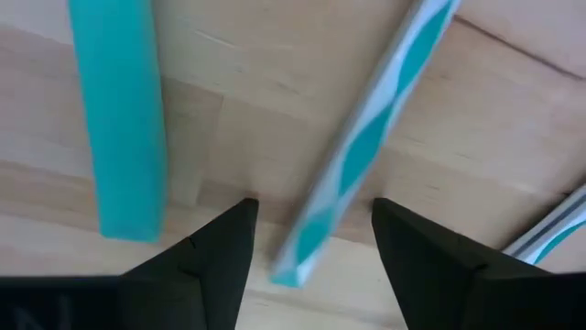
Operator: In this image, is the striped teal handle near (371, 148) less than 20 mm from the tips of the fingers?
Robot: no
